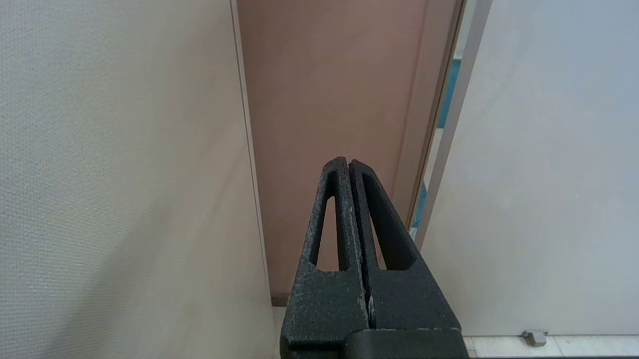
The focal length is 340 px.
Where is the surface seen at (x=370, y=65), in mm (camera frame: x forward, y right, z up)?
(540, 81, 180)

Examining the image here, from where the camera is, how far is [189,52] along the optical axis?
0.34 metres

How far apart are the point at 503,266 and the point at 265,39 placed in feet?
2.02

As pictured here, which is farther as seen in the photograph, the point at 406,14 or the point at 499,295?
the point at 499,295

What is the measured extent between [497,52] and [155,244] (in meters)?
0.46

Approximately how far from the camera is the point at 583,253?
0.64 m

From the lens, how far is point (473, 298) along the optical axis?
2.419ft

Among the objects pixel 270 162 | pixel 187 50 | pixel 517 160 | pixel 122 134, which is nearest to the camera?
pixel 122 134

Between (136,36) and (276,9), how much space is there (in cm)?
29.8

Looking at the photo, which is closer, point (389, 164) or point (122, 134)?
point (122, 134)

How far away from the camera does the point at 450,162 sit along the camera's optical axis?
0.54 metres

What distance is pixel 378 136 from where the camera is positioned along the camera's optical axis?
610 millimetres

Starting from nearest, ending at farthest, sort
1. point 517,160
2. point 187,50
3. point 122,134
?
point 122,134, point 187,50, point 517,160

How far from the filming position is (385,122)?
593 mm

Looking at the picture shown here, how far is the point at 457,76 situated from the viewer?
1.549ft

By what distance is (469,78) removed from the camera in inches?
18.29

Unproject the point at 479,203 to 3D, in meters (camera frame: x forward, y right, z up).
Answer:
(0.587, 0.277, -0.043)

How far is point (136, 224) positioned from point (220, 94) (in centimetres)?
22.7

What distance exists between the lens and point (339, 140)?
0.62 m

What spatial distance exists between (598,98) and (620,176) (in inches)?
6.19

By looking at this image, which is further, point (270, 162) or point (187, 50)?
point (270, 162)

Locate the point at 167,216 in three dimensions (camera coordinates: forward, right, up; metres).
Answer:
(0.307, -0.139, -0.034)

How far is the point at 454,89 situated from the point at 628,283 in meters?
0.58
